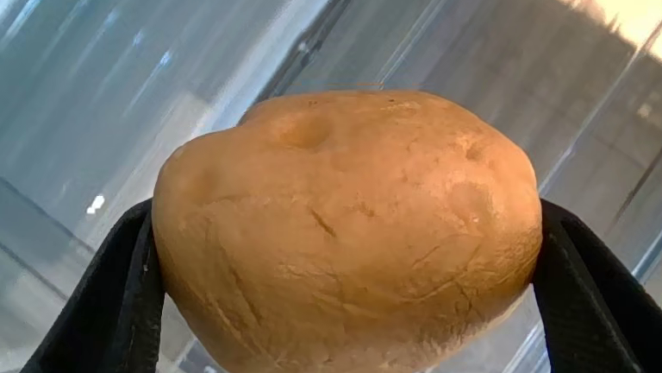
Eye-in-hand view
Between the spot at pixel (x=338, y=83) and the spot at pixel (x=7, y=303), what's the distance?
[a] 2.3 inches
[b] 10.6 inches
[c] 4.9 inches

[b]

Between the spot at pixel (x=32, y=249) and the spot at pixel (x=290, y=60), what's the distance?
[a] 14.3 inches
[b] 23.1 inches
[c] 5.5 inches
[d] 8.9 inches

[d]

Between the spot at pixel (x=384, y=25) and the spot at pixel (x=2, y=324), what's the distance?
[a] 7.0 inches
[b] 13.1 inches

[b]

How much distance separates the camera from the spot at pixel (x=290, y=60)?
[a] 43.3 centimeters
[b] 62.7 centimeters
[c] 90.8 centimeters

[a]

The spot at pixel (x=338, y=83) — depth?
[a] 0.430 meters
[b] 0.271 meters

[a]

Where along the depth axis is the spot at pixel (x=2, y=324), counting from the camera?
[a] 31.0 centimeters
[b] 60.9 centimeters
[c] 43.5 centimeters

[a]

